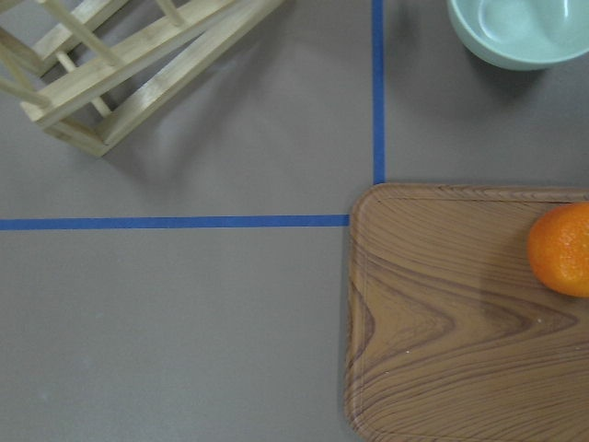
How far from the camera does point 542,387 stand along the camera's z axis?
333 millimetres

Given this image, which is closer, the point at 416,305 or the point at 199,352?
the point at 416,305

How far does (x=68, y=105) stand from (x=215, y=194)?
0.132m

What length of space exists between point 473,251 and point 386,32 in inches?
8.03

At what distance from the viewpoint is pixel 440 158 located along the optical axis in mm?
367

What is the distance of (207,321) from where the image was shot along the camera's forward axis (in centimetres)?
37.4

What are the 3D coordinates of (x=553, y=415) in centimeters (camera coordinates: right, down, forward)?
(20.1, 14.9, 33.0)

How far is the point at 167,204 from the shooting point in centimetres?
38.4

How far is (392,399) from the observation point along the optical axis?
343mm

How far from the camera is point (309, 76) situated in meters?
0.382

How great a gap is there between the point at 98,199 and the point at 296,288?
0.198 metres

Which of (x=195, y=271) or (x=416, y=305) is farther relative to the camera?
(x=195, y=271)

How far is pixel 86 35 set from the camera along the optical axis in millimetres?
272

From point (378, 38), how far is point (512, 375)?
0.990 feet

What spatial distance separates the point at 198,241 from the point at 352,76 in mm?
200

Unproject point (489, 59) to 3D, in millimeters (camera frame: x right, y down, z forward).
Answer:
(150, -127, 330)

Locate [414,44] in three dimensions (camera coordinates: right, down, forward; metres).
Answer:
(0.105, -0.157, 0.375)

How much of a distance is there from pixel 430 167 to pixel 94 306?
12.61 inches

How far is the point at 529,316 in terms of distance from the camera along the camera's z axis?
0.338 meters

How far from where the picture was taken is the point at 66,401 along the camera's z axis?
14.91 inches

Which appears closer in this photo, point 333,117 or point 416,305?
point 416,305
